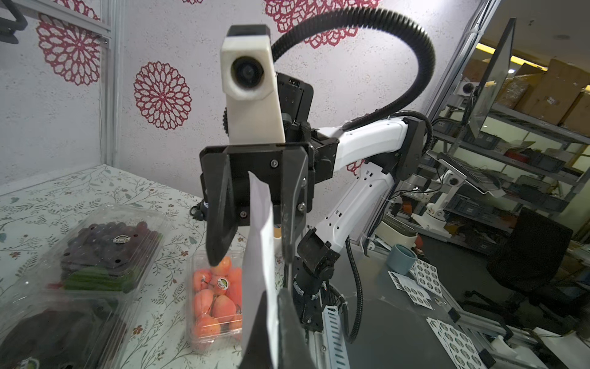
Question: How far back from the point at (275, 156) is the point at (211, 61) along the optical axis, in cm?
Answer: by 51.0 cm

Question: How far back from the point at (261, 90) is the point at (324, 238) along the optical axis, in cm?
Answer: by 29.0 cm

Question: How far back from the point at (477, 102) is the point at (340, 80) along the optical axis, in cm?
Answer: by 16.6 cm

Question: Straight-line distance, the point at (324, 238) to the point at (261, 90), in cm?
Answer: 35.3 cm or so.

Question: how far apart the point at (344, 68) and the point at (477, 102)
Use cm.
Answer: Approximately 34.2 cm.

